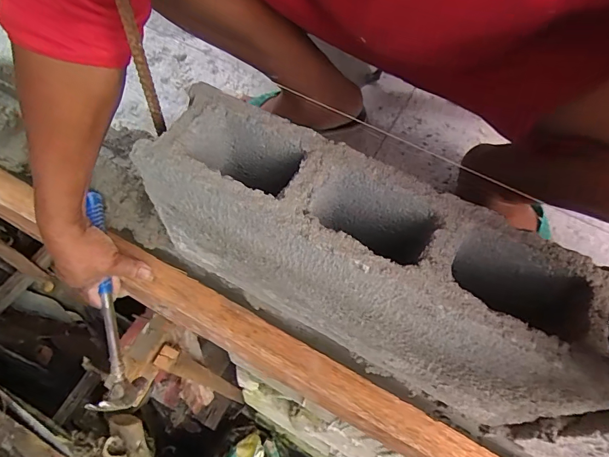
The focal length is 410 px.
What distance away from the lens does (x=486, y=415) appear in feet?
1.31

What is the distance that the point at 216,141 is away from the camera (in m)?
0.38

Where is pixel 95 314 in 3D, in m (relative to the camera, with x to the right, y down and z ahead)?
(-0.984, 0.405, 1.918)

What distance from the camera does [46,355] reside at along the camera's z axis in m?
2.24

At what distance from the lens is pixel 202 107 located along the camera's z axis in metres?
0.35

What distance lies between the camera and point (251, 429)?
1.73 metres

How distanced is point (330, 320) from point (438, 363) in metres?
0.11

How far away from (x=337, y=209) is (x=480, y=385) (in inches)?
7.58

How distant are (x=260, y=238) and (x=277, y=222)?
40 millimetres

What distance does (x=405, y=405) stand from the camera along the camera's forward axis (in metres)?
0.47

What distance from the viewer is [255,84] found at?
0.71m

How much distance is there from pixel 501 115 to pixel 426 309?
0.618ft

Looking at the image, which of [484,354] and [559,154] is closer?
[484,354]

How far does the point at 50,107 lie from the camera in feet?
1.17

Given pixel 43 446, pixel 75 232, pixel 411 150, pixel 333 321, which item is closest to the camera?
pixel 333 321

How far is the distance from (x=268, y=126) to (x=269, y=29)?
0.18 m

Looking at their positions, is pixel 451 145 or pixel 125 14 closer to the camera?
pixel 125 14

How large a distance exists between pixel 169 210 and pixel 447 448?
1.255ft

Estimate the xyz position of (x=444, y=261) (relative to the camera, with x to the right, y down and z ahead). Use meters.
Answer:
(0.099, 0.023, 0.292)

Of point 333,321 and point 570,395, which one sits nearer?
point 570,395

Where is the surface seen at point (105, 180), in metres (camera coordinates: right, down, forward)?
(-0.250, -0.061, 0.514)

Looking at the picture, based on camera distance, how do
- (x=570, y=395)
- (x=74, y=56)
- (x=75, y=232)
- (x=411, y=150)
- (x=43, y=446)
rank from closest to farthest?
(x=570, y=395), (x=74, y=56), (x=75, y=232), (x=411, y=150), (x=43, y=446)

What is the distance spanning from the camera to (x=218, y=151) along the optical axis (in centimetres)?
39.5
